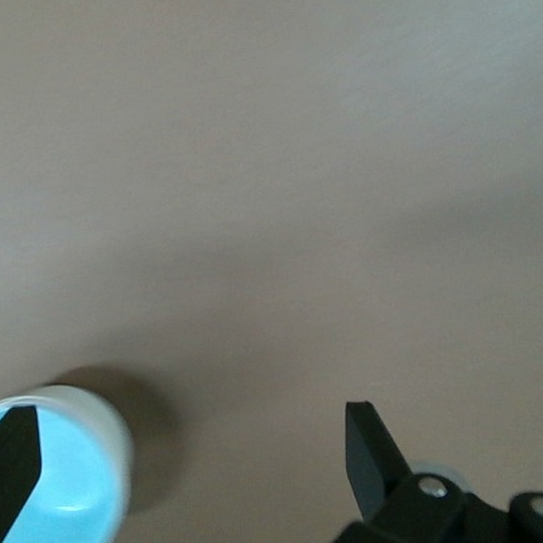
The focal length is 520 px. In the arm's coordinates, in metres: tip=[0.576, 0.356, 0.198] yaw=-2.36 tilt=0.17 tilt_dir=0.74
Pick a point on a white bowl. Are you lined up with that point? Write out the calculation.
White bowl: at (118, 455)
Where the gripper would land: (258, 276)
Offset right in the picture: about -0.084 m
Offset up in the picture: about -0.106 m
Picture right, in the arm's axes = (cos(yaw), sin(yaw)) = (cos(-2.36), sin(-2.36)) = (-0.710, -0.704)
Picture up, in the arm's axes = (-sin(yaw), cos(yaw)) = (0.704, -0.710)
Move = offset right * picture right + offset up * picture up = -0.084 * (-0.710, -0.704) + (-0.106) * (0.704, -0.710) = (-0.015, 0.134) m
Target = tip + move = (0.576, 0.356) + (-0.015, 0.134) = (0.561, 0.490) m
Distance to move = sqrt((-0.015)^2 + 0.134^2) = 0.135 m
Lined up (within 0.02 m)? 0.135 >= 0.02, so no
